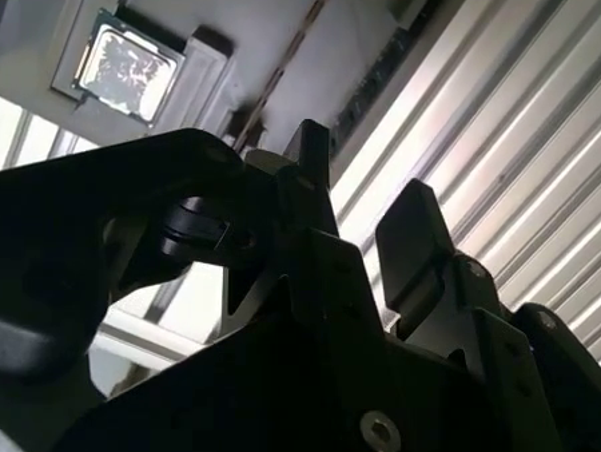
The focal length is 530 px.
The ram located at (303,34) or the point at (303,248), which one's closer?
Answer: The point at (303,248).
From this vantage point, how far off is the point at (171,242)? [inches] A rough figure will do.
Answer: About 4 inches.
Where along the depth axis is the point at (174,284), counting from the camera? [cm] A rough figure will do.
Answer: About 31 centimeters.
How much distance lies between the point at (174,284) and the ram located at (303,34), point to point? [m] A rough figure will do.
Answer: About 0.16 meters.
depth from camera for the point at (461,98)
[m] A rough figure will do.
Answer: About 0.24 meters.
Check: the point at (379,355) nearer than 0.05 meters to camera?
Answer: No.
